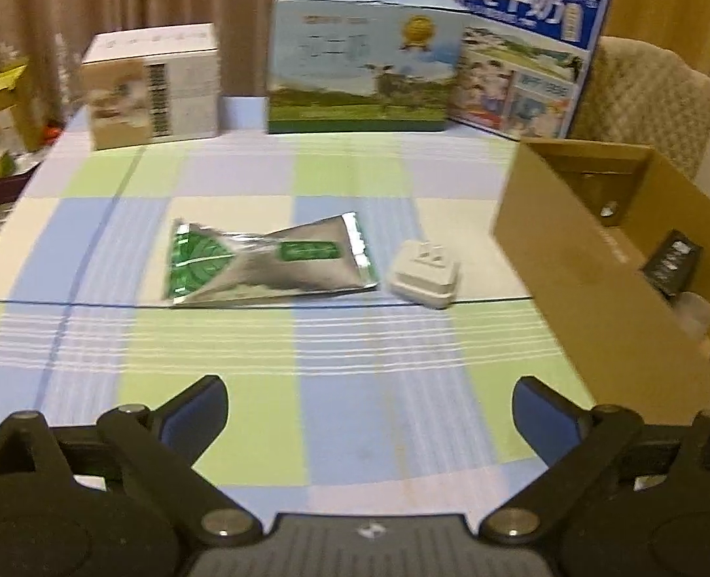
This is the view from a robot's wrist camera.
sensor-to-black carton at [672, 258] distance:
16.9 in
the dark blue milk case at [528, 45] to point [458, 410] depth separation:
9.8 in
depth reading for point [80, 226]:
19.0 in
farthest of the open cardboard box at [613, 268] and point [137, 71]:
point [137, 71]
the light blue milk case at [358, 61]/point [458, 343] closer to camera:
point [458, 343]
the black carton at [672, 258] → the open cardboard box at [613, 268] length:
5.6 in
